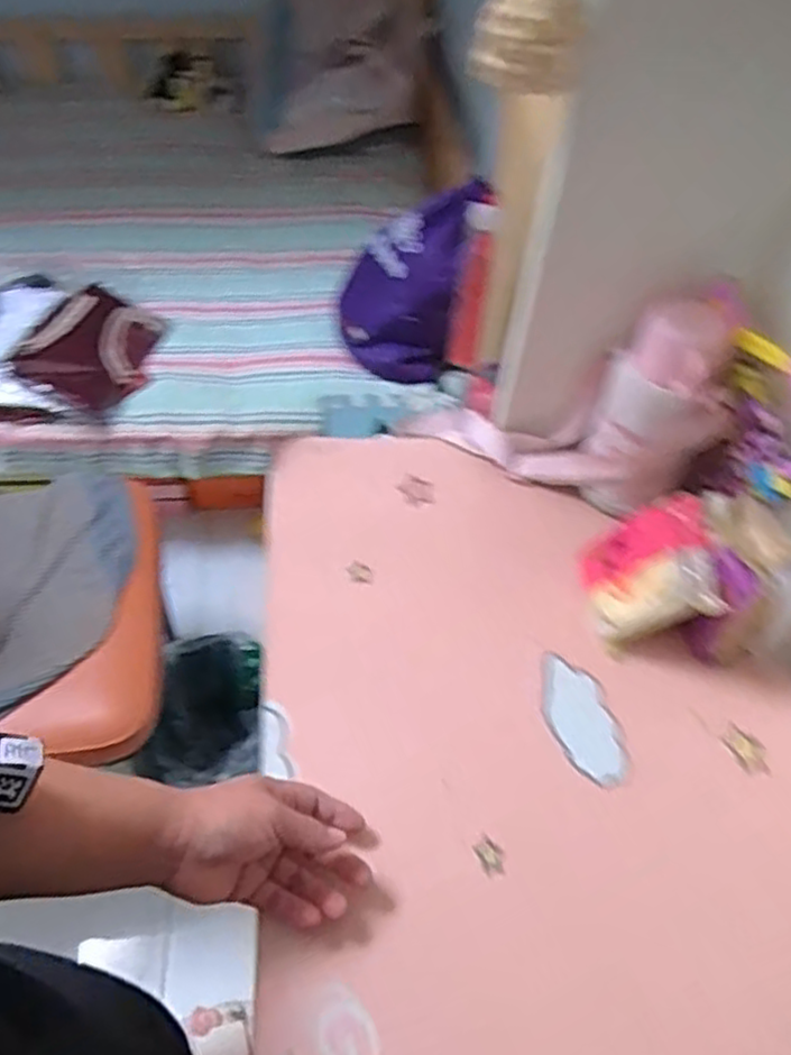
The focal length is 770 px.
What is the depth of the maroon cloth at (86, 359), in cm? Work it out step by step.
Opposite edges: (32, 327), (144, 385)
Actual span ~ 24.6 cm
Span in pixels = sqrt((144 - 32)**2 + (385 - 327)**2) = 126 px
Distance from the camera = focal length * actual span / span in pixels = 770 * 24.6 / 126 = 150.3 cm
